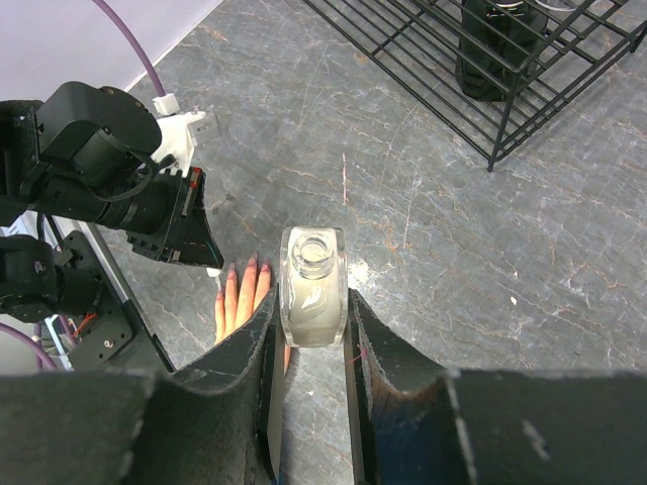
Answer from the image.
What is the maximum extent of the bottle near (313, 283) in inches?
1.5 inches
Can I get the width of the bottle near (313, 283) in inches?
0.9 inches
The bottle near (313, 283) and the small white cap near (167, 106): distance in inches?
14.1 inches
